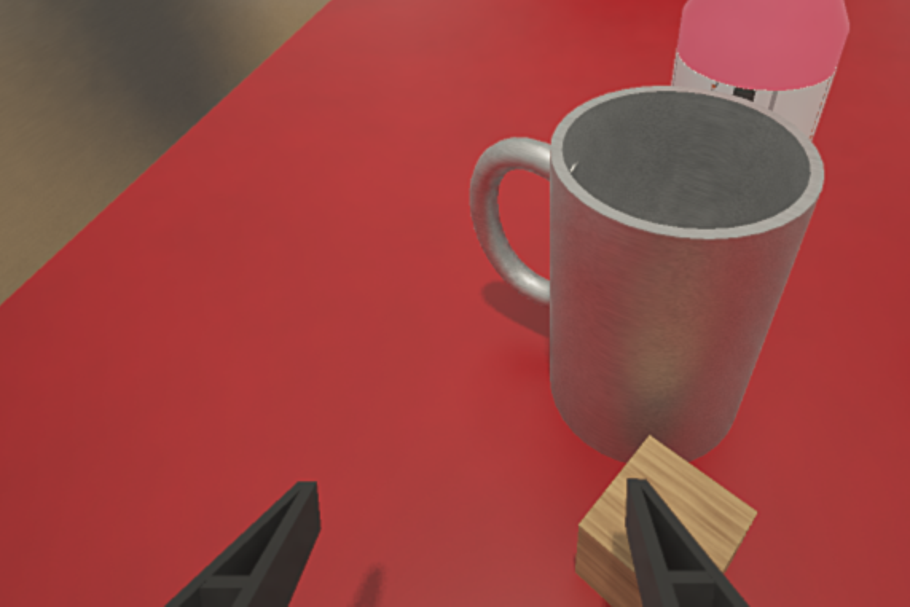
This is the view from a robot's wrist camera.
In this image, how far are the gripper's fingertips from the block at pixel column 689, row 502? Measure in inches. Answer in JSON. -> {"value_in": 2.5}
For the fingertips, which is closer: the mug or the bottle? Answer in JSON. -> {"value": "mug"}
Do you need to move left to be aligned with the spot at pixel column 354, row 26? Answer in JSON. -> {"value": true}
